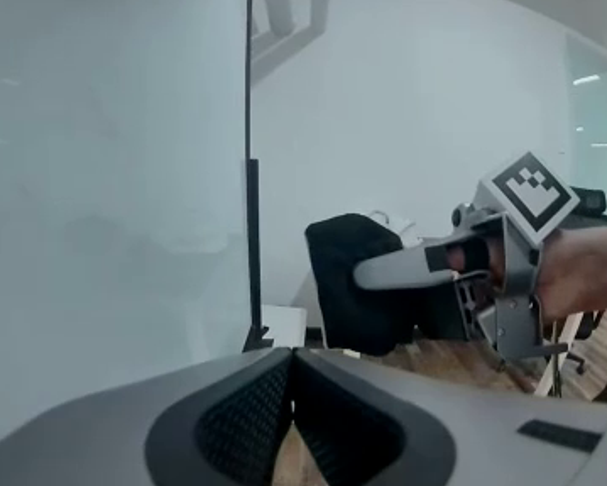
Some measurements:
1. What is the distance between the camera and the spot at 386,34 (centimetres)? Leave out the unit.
124.5
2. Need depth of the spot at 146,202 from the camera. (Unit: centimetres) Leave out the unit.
14.9
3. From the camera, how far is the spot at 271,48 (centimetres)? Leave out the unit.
130.9
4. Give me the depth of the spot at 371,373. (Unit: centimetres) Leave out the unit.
8.6
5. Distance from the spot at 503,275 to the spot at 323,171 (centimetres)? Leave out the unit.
139.9
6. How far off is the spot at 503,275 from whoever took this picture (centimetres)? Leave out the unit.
16.1
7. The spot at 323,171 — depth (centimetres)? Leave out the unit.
148.5
